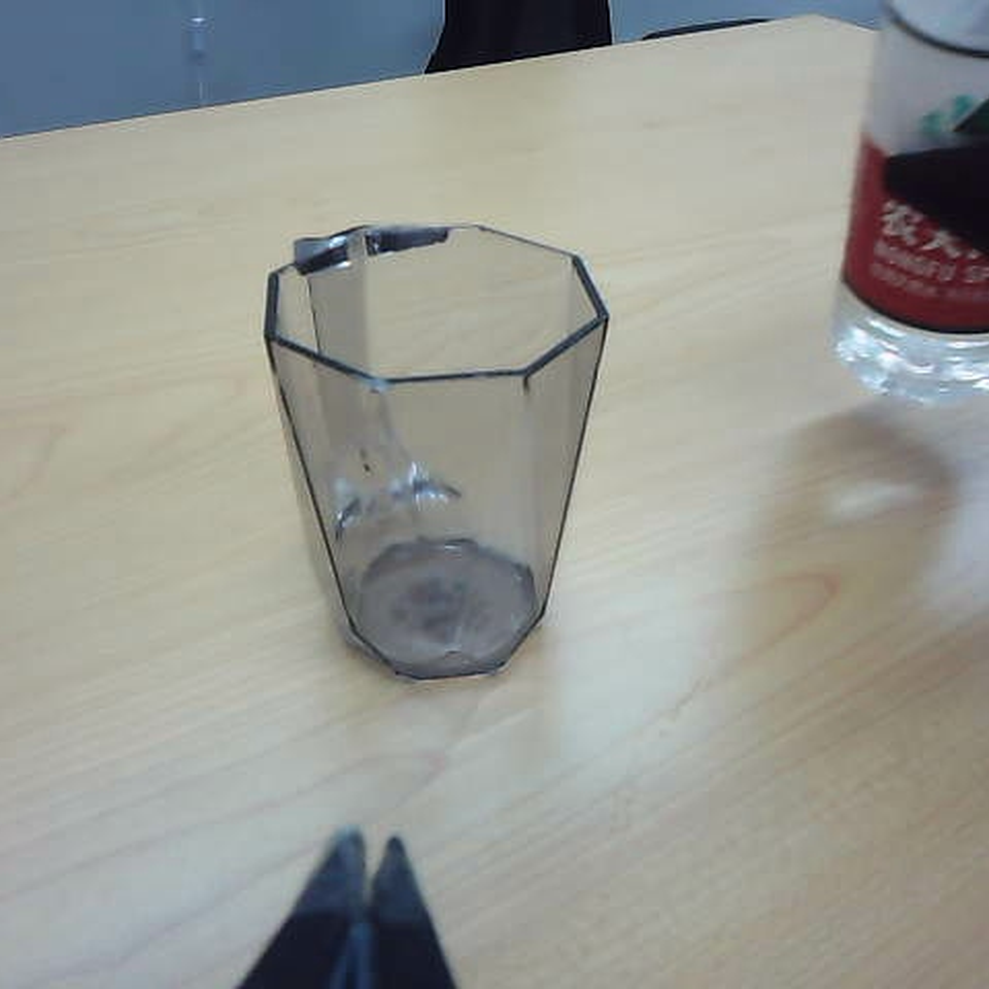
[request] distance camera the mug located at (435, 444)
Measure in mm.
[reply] 202mm
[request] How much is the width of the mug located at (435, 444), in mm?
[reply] 68mm
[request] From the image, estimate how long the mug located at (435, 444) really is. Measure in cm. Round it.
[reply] 12cm
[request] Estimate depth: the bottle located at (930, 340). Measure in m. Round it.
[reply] 0.30m
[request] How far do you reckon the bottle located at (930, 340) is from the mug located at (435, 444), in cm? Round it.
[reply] 18cm
